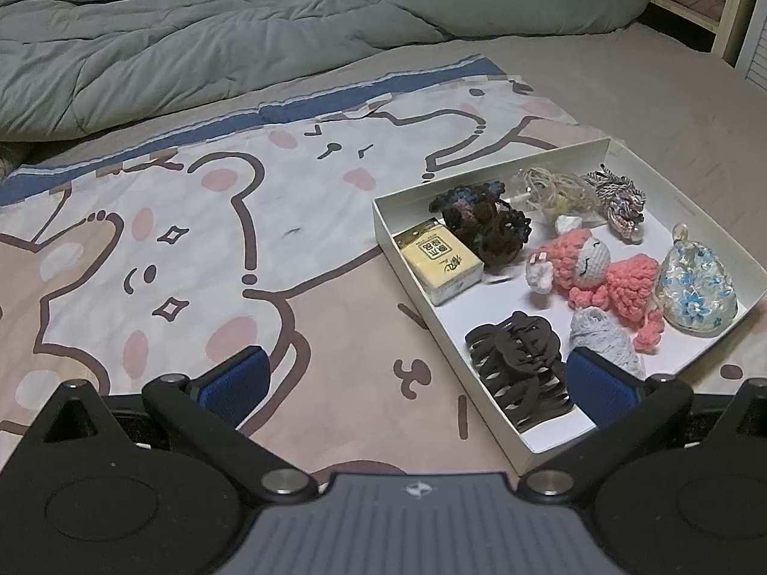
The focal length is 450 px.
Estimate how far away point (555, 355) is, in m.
0.300
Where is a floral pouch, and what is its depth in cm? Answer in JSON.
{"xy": [699, 289], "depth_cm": 36.9}
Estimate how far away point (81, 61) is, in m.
0.536
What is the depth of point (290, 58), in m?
0.709
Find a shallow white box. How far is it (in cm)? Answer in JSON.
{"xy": [714, 228], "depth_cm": 40.3}
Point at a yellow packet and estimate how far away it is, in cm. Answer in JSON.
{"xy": [440, 258], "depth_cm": 39.3}
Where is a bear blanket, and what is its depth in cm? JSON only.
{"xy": [148, 240], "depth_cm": 42.3}
